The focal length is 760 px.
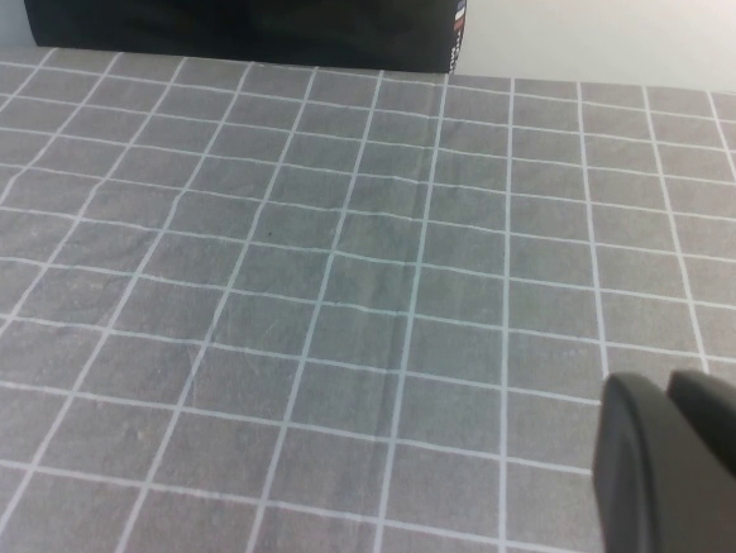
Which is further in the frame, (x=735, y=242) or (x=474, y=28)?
(x=474, y=28)

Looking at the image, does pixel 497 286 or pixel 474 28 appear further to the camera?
pixel 474 28

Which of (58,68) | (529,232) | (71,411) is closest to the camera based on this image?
(71,411)

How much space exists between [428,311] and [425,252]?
2.12 inches

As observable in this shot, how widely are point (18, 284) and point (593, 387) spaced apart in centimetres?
34.0

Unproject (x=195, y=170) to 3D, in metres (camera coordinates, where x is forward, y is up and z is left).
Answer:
(0.552, 0.076, 0.123)

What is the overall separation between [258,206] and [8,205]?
0.163m

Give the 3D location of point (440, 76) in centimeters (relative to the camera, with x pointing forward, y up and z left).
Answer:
(67.1, 17.3, -6.3)

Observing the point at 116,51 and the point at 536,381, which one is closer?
the point at 536,381

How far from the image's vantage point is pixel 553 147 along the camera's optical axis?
0.598 meters

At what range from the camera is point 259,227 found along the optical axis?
511 mm

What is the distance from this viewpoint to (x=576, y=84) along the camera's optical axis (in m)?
0.671

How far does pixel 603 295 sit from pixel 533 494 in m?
0.155

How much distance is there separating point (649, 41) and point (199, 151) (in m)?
0.465

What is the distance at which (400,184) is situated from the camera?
0.554 metres

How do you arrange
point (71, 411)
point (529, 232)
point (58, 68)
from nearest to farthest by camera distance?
1. point (71, 411)
2. point (529, 232)
3. point (58, 68)

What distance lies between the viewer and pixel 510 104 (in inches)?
25.25

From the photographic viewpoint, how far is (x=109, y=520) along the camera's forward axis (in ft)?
1.166

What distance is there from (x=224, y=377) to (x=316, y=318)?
0.067 meters

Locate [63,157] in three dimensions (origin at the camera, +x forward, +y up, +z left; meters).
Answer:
(0.553, 0.084, 0.216)

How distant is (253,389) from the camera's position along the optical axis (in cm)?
41.3

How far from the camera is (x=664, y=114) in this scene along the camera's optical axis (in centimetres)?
64.1

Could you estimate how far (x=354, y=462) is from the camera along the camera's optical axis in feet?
1.255
